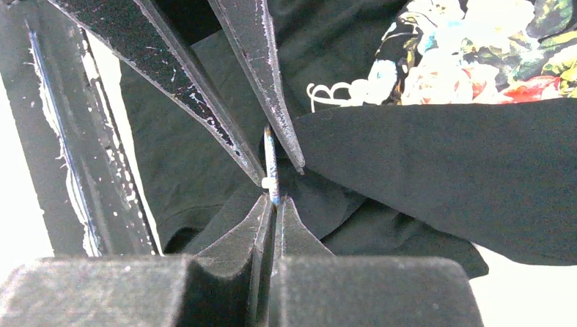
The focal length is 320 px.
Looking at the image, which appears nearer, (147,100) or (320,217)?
(320,217)

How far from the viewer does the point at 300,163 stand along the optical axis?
0.143 meters

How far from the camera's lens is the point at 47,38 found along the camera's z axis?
0.362 metres

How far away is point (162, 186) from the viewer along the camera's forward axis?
12.33 inches

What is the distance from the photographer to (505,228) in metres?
0.239

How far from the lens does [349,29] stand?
0.913ft

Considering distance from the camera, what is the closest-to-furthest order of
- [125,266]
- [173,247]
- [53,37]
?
1. [125,266]
2. [173,247]
3. [53,37]

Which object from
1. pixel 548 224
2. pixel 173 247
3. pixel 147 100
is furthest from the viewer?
pixel 147 100

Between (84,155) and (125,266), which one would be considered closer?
(125,266)

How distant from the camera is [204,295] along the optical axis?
0.128 ft

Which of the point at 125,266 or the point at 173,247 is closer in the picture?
the point at 125,266

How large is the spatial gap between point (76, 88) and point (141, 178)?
0.439ft

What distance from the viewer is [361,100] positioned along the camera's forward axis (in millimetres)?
277

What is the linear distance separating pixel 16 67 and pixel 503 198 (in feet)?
1.689

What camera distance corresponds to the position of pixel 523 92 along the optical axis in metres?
0.248

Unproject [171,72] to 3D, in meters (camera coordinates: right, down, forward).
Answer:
(-0.039, -0.030, 0.106)

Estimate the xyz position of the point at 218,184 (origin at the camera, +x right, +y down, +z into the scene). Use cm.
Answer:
(-6.6, 2.0, 30.0)

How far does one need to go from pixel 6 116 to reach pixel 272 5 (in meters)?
0.338

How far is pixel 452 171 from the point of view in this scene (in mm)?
218

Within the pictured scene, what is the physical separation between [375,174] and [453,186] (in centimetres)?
5.6

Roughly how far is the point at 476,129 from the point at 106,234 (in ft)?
1.149

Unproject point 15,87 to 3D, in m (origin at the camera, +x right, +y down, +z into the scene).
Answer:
(-0.319, -0.088, 0.366)

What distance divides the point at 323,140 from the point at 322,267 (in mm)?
181
